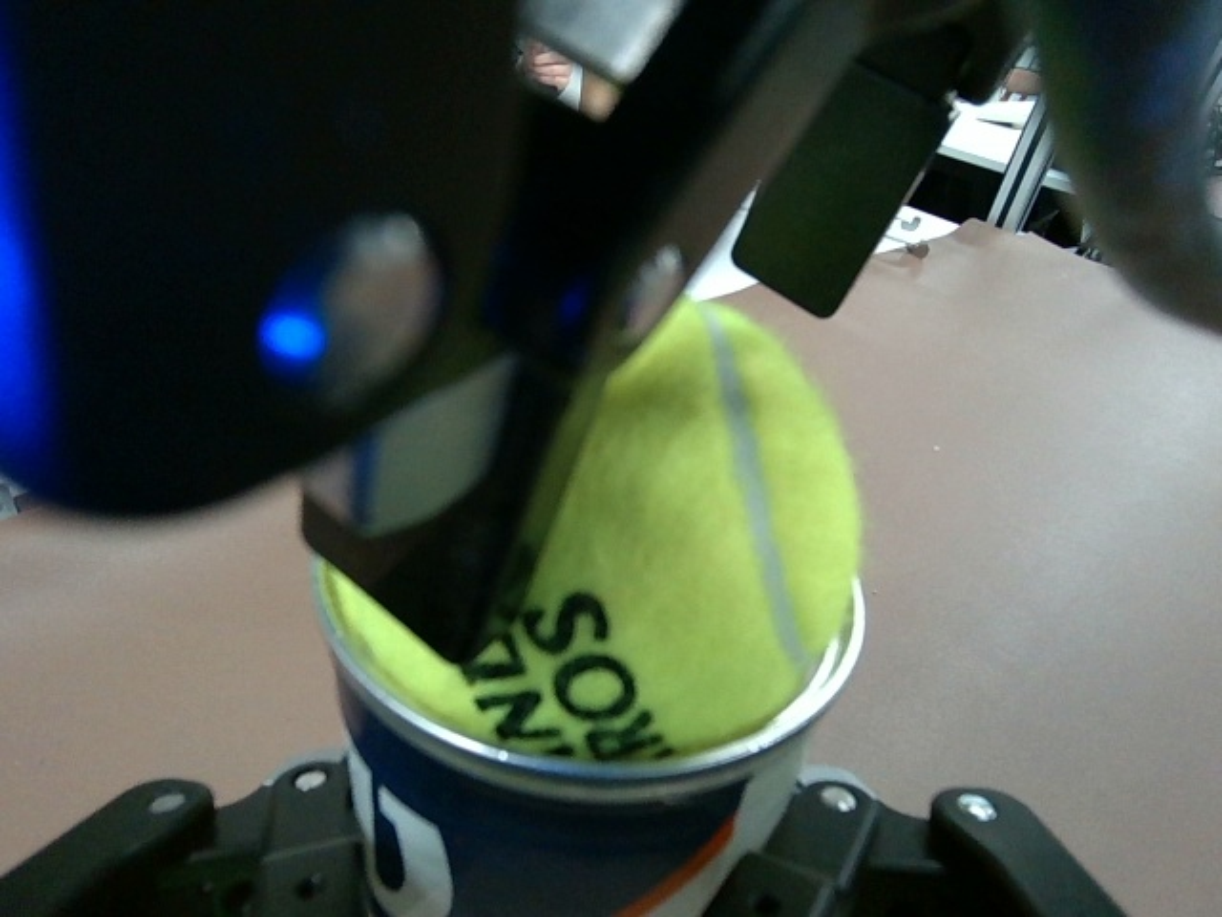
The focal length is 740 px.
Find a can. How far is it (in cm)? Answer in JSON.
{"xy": [478, 830], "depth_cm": 8.8}
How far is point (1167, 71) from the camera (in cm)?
7.0
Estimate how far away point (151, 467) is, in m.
0.051
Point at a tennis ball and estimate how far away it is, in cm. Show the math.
Pixel: (690, 597)
Opposite edges: (440, 721), (837, 429)
Span in pixels = sqrt((837 - 440)^2 + (721 - 429)^2) = 493 px
Physical span ≈ 6.2 cm
Depth = focal length * physical span / span in pixels = 740 * 6.2 / 493 = 9.3 cm
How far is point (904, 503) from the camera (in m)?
0.469
